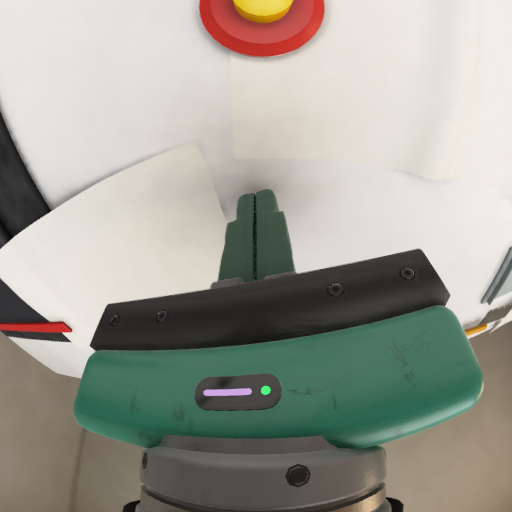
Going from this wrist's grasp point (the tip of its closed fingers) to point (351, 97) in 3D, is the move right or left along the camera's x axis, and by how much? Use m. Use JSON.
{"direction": "right", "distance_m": 0.056}

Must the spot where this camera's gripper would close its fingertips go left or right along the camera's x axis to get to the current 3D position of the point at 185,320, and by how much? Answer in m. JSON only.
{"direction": "left", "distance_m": 0.022}

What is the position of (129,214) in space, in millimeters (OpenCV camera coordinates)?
(-99, -32, 169)

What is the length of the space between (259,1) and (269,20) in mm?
16

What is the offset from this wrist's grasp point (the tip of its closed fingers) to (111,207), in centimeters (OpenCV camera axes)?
(-11.4, -0.6, 1.3)

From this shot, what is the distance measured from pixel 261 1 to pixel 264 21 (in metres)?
0.016

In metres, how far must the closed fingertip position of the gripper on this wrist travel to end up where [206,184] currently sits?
0.041

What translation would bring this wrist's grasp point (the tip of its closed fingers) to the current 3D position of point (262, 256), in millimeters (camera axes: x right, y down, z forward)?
(1, 32, -53)

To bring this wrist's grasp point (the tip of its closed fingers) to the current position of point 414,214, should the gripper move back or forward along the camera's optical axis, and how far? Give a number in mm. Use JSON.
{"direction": "forward", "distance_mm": 21}

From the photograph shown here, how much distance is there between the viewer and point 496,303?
0.912 ft

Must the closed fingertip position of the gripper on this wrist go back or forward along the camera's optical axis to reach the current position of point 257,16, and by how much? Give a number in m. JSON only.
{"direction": "back", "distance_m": 0.080}

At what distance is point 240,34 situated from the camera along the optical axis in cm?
8.5

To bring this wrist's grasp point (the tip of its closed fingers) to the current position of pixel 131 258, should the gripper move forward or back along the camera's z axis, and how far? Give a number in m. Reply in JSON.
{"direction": "forward", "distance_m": 0.049}

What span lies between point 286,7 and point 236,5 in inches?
0.88

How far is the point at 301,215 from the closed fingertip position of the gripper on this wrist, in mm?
41

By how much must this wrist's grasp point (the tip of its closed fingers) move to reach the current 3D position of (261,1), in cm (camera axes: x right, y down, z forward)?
(0.0, -7.7, -8.7)

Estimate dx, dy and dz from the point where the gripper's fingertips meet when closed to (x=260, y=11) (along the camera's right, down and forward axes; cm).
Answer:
(0.0, -7.4, -8.3)

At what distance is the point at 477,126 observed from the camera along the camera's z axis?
0.365 feet

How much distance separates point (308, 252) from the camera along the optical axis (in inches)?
7.84

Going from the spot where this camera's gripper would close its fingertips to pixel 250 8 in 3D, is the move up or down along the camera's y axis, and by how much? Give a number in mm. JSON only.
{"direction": "up", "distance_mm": 75}
